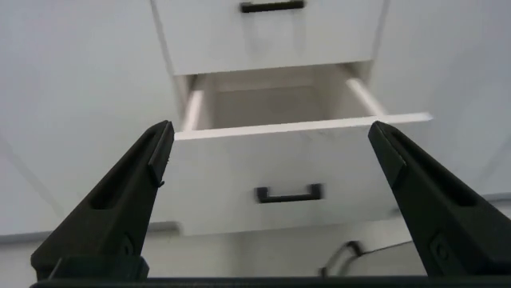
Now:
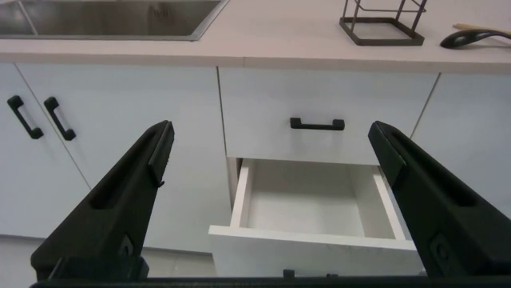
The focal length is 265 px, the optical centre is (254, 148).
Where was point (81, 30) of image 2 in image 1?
out of view
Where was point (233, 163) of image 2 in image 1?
[182, 85]
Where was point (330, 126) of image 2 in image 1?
[287, 4]
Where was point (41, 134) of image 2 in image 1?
out of view
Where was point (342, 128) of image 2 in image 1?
[301, 5]
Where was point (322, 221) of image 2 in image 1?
hidden
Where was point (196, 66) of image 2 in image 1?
out of view
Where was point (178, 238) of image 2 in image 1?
hidden
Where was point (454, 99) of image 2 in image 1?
out of view
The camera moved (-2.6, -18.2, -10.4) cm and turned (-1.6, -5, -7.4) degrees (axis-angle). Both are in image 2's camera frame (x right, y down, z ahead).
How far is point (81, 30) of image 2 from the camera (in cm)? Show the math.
Same point in image 1: out of view, so can't triangulate
Estimated depth ≈ 86.1 cm
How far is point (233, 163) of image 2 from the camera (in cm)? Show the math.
Same point in image 1: (182, 85)
Lens distortion: small
Corrected for the turn = (182, 85) rotated by (1.6, 5, 7.4) degrees = (215, 71)
Shift in y = 71 − 163 = -92 px
Pixels from centre = 71 − 148 = -77 px
Depth = (focal length × move down − pixels from centre × move ahead) ÷ shift = (265 × (-18.2) − (-77) × (-10.4)) ÷ (-92) = (-4823 − 800.8) ÷ (-92) = -5623.8 ÷ (-92) = 61.1 cm
